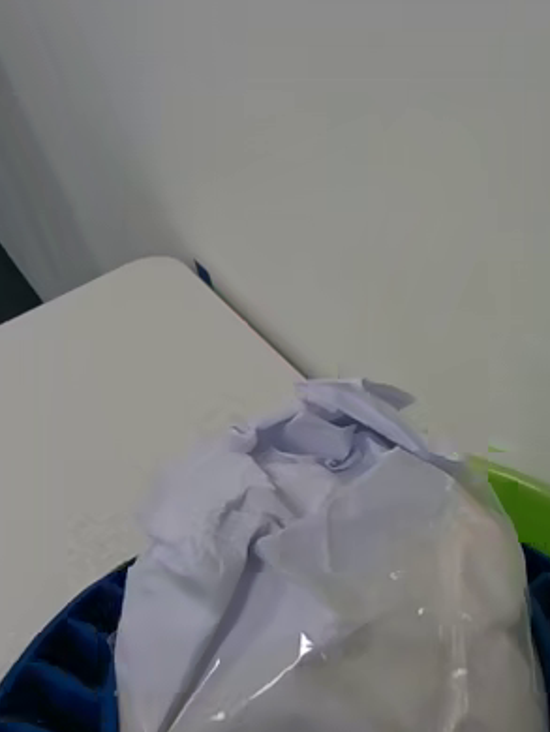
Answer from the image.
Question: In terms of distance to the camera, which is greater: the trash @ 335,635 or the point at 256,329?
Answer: The point at 256,329

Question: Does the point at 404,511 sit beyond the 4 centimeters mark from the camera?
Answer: Yes

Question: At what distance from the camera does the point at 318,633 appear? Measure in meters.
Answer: 0.085 meters

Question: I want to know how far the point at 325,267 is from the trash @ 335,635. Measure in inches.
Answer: 16.0 inches

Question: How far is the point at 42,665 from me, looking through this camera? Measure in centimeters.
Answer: 10.2 centimeters

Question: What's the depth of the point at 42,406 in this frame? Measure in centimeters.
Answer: 57.9 centimeters

